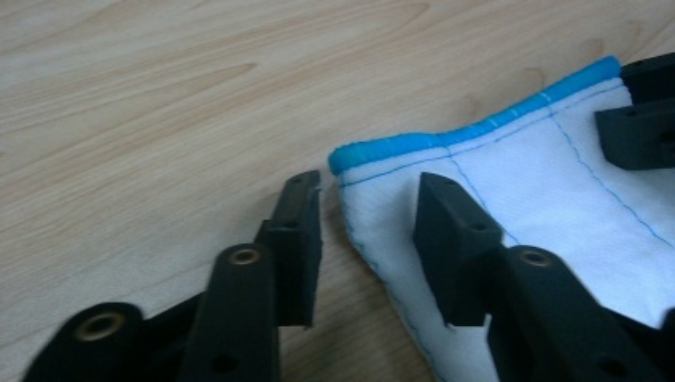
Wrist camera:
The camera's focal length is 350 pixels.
I need to know: is the surface at column 502, row 358 over 4.2 inches from the camera? Reply YES or NO. NO.
I need to know: is the surface at column 323, row 280 over 8 inches from the camera? Reply YES or NO. NO.
I need to know: is the surface at column 515, row 38 over 3.1 inches from the camera? Reply YES or NO. YES.
I need to know: is the surface at column 368, row 323 over 6.4 inches from the camera? Reply YES or NO. NO.
I need to know: is the surface at column 593, row 155 over 9 inches from the camera? Reply YES or NO. NO.
